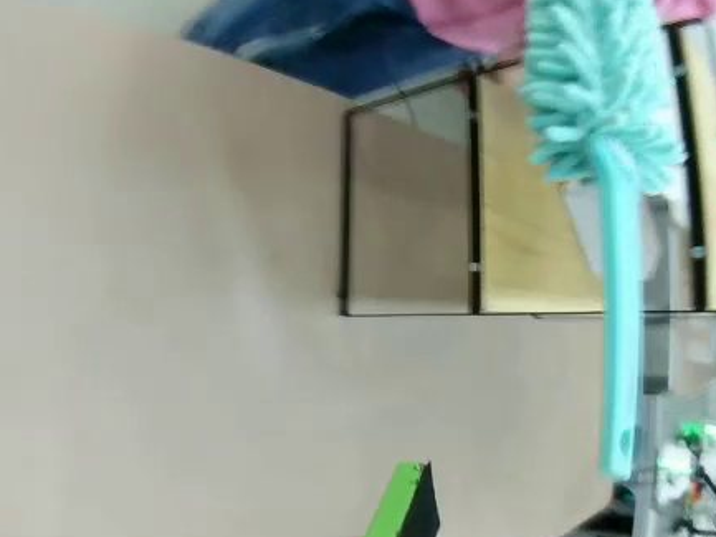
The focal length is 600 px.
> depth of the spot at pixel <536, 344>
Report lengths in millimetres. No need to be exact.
About 1001 millimeters
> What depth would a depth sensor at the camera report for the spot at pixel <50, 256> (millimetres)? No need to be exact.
About 379 millimeters
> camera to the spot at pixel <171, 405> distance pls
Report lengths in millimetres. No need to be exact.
About 468 millimeters
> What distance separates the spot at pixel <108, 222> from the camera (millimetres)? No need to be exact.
About 430 millimeters
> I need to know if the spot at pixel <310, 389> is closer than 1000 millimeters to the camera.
Yes
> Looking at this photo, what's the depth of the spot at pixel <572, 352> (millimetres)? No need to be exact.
About 1105 millimeters
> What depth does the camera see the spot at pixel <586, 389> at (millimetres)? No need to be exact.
About 1169 millimeters
